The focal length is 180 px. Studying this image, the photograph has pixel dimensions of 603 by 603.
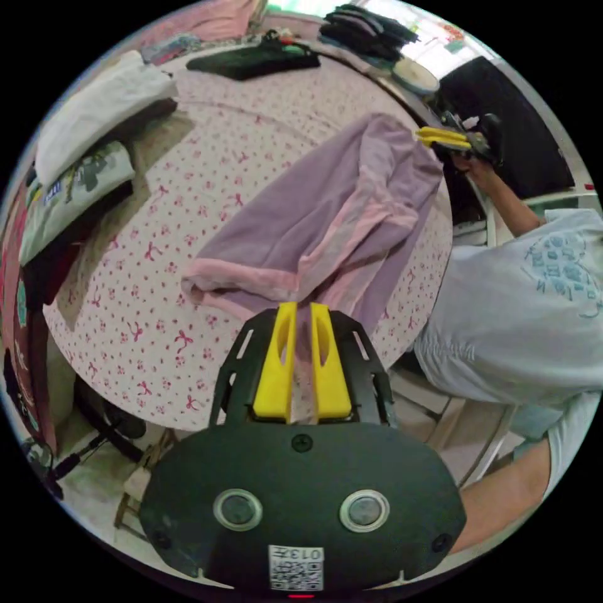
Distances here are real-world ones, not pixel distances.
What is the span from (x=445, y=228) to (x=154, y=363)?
0.721m

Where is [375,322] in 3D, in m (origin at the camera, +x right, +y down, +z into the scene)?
(0.120, 0.030, 0.276)

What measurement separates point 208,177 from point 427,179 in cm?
49.2

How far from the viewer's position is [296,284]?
241 millimetres

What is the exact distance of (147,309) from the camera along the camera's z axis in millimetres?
192

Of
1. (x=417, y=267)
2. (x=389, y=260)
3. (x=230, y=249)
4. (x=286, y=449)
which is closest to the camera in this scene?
(x=286, y=449)

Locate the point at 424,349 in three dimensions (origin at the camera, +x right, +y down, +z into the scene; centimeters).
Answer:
(29.4, 10.9, 35.8)

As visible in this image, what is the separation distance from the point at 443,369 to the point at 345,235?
0.377 m

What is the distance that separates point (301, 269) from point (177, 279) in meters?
0.174

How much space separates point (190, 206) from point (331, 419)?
297mm

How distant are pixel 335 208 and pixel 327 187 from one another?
0.130 feet

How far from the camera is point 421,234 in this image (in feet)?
1.121

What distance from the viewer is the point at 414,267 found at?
1.092ft

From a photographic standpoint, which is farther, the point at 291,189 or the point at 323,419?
the point at 291,189

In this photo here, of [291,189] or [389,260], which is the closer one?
[291,189]

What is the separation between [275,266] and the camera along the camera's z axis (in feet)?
0.723

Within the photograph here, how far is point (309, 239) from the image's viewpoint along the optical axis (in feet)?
0.803

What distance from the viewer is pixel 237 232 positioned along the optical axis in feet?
0.678

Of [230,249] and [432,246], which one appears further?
[432,246]

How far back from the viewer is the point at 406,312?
325 mm

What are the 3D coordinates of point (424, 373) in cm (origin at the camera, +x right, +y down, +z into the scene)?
(31.4, 17.7, 37.0)

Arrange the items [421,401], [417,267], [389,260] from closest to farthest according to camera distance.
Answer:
[389,260], [417,267], [421,401]

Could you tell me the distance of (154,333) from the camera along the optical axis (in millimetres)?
196
